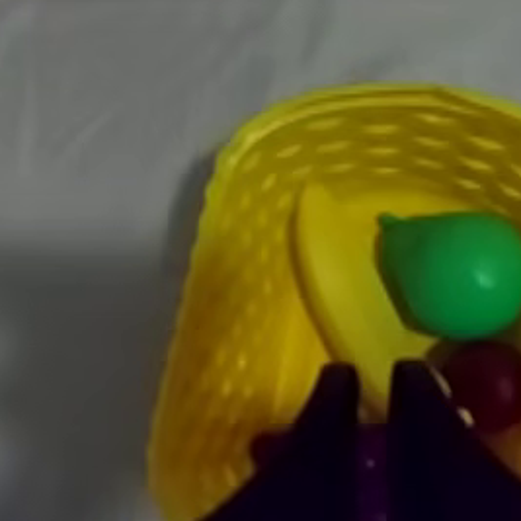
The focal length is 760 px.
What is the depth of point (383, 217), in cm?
42.1
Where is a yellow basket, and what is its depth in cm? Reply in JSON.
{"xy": [416, 149], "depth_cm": 38.6}
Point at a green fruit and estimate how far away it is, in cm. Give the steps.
Location: (457, 256)
Opposite edges: (456, 213), (456, 338)
Size in pixels = 338 - 213 = 125 px
Actual size ≈ 6.4 cm
Depth = focal length × actual size / size in pixels = 760 × 6.4 / 125 = 38.9 cm
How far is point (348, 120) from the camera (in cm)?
36.6
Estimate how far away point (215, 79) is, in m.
0.482
